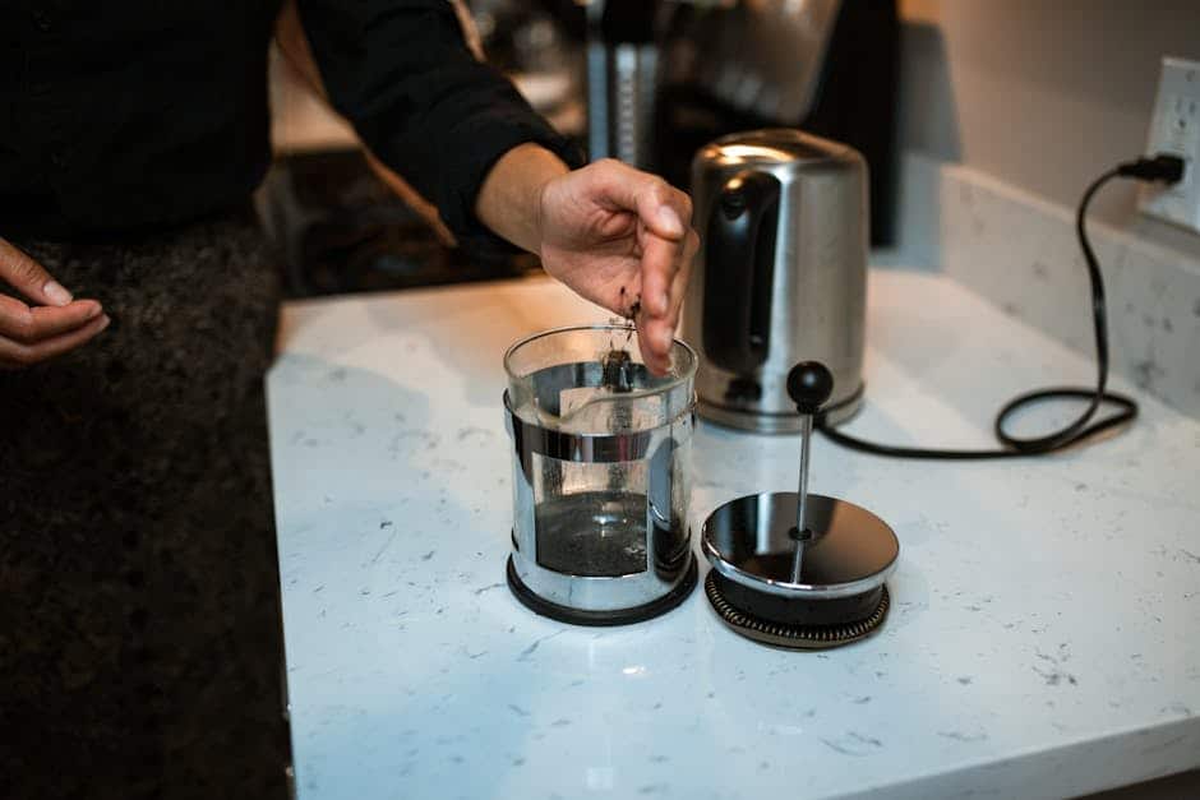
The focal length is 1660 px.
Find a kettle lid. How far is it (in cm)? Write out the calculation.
Pixel: (775, 148)
Edges: (701, 148), (857, 151)
Size in the image = √((857 − 701)² + (151 − 148)²) = 156 px
Actual size ≈ 11.2 cm
Distance = focal length × actual size ÷ size in the image = 1660 × 11.2 ÷ 156 = 119.2 cm
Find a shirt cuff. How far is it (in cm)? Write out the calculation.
Pixel: (479, 167)
Edges: (453, 232), (531, 111)
Size in the image = √((531 − 453)² + (232 − 111)²) = 144 px
Actual size ≈ 10.2 cm
Distance = focal length × actual size ÷ size in the image = 1660 × 10.2 ÷ 144 = 117.6 cm
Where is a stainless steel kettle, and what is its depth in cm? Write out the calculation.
Pixel: (776, 274)
Edges: (769, 430), (784, 129)
Size in the image = √((784 − 769)² + (430 − 129)²) = 301 px
Actual size ≈ 21.8 cm
Distance = focal length × actual size ÷ size in the image = 1660 × 21.8 ÷ 301 = 120.2 cm
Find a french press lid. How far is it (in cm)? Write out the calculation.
Pixel: (801, 554)
Edges: (798, 646), (803, 362)
Size in the image = √((803 − 798)² + (646 − 362)²) = 284 px
Actual size ≈ 17.1 cm
Distance = focal length × actual size ÷ size in the image = 1660 × 17.1 ÷ 284 = 100.0 cm
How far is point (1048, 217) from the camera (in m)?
1.387
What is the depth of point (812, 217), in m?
1.187
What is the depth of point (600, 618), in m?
1.023
